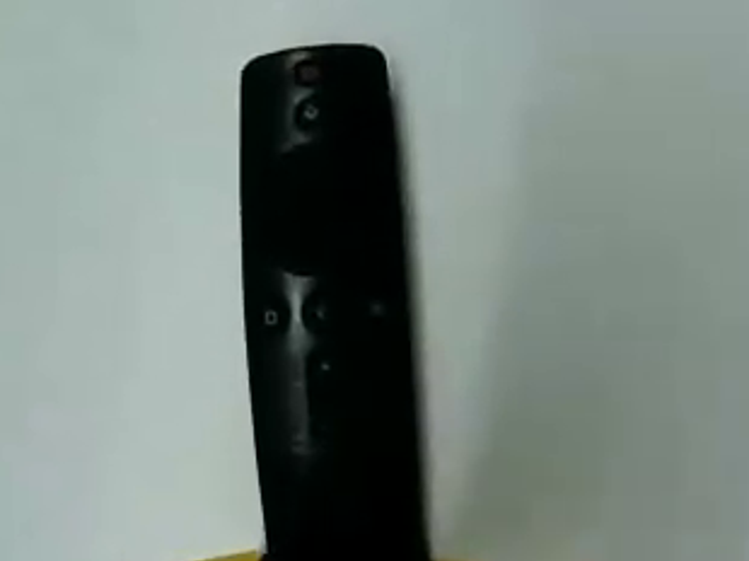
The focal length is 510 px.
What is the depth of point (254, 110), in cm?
10.8
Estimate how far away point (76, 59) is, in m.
0.134
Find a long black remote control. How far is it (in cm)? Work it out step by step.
Pixel: (324, 250)
Edge pixels: (249, 356), (411, 342)
Size in pixels = √((411 - 249)² + (356 - 342)²) = 163 px
True size ≈ 3.4 cm
Distance from the camera = focal length × true size / size in pixels = 510 × 3.4 / 163 = 10.6 cm
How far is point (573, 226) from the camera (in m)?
0.123
